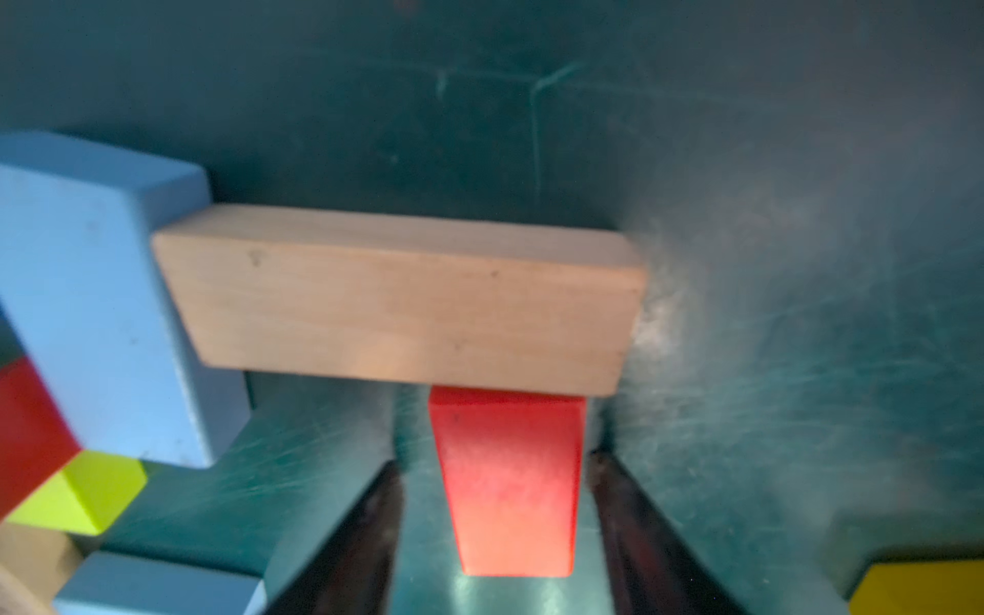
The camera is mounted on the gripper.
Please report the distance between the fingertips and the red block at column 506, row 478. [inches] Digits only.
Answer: 1.0
